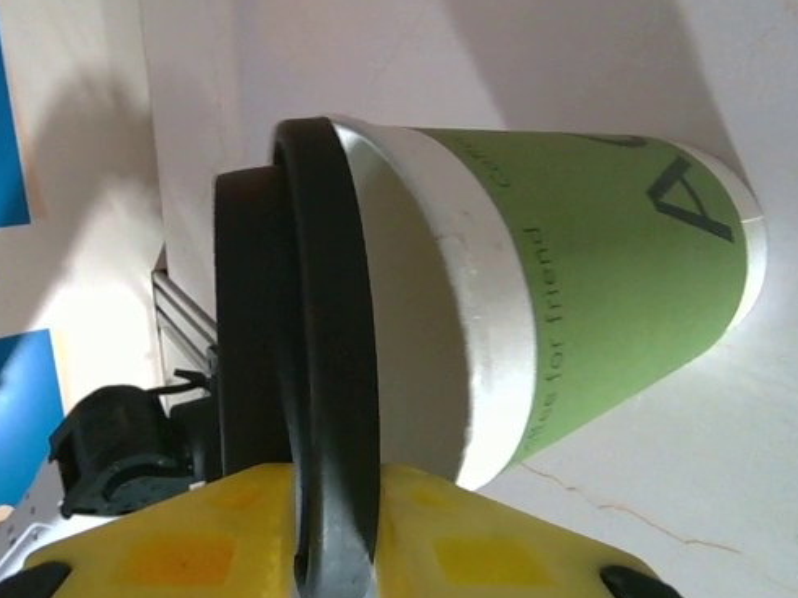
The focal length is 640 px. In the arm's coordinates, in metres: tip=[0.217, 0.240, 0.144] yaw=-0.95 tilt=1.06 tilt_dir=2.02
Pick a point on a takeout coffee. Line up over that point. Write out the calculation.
Takeout coffee: at (572, 283)
Where the gripper would land: (498, 435)
Offset right in the image ≈ -0.005 m, ignoring height (the point only appears right of the landing spot because of the viewpoint)
Offset up in the image ≈ 0.023 m
Image right, in the arm's axes = (cos(yaw), sin(yaw)) = (cos(-0.95), sin(-0.95)) = (0.582, -0.813)
Image up, in the arm's axes = (-sin(yaw), cos(yaw)) = (0.813, 0.582)
Move = offset right × image right + offset up × image up = -0.005 × (0.582, -0.813) + 0.023 × (0.813, 0.582) = (0.016, 0.017) m
Target = tip + move = (0.217, 0.240) + (0.016, 0.017) = (0.233, 0.257) m
Length of the move = √(0.016² + 0.017²) = 0.023 m
Lined up already (within 0.02 m)? 0.023 ≥ 0.02, so no
